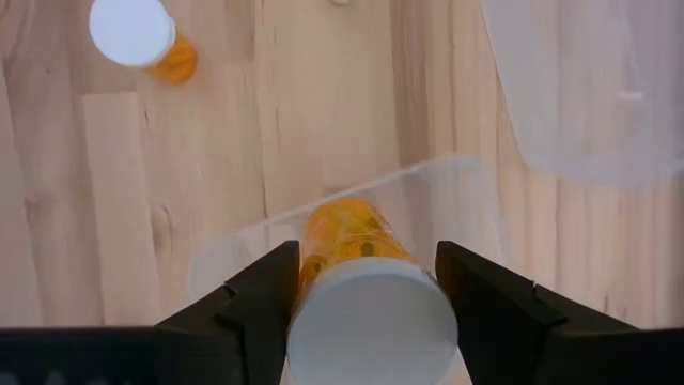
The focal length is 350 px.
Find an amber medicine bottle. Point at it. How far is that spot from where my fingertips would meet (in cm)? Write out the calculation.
Where the fingertips would meet: pixel (374, 254), depth ≈ 10.9 cm
Amber medicine bottle: pixel (358, 279), depth ≈ 7.9 cm
Forward = object depth − fingertip depth = 7.9 − 10.9 = -3.0 cm
Right of the fingertips ≈ -0.7 cm
Down from the fingertips ≈ 0.1 cm
Straight-line distance = √(forward² + right² + down²) = √((-3.0)² + (-0.7)² + 0.1²) = 3.1 cm
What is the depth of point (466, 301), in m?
0.087
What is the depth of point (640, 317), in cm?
33.0
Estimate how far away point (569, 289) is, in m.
0.319
